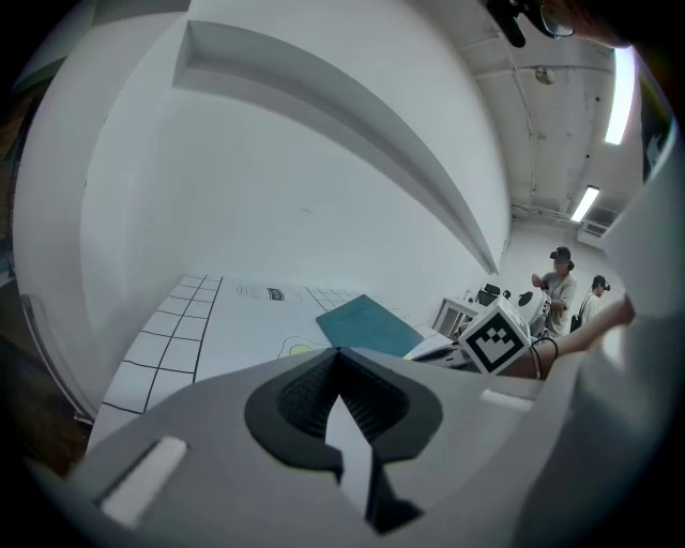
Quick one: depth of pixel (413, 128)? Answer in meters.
It's about 0.486 meters away.
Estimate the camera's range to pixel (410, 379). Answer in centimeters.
6.4 centimeters or so.
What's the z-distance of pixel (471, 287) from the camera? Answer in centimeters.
It's roughly 217.8 centimeters from the lens.
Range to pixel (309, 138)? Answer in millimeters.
465 millimeters from the camera.
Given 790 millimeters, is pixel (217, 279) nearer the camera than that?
yes
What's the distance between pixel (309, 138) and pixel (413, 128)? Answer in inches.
Around 16.2 inches.
